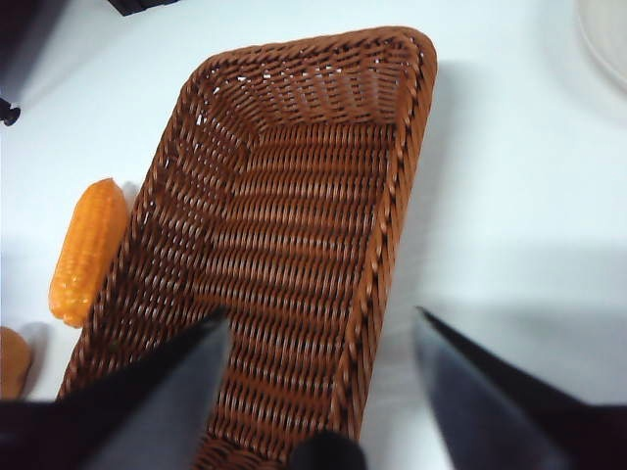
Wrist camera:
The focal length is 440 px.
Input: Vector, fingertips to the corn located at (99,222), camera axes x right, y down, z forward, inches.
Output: (-7.3, -1.5, 9.6)
